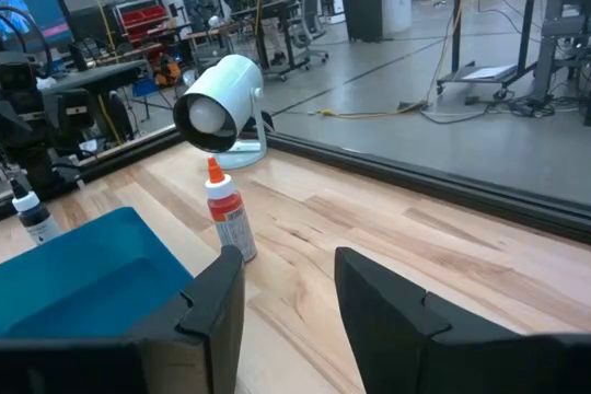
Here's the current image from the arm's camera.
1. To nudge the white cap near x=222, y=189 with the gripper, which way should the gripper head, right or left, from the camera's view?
Left.
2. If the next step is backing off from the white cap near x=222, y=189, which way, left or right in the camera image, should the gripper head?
Right.
